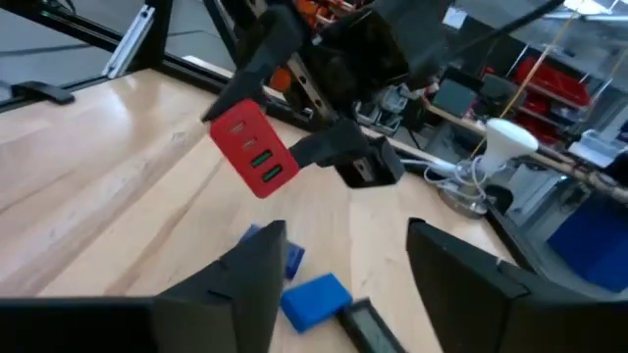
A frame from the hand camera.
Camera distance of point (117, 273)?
approximately 24.3 cm
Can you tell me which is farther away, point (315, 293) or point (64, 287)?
point (315, 293)
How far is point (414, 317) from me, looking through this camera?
approximately 32.5 cm
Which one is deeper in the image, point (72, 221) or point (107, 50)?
point (107, 50)
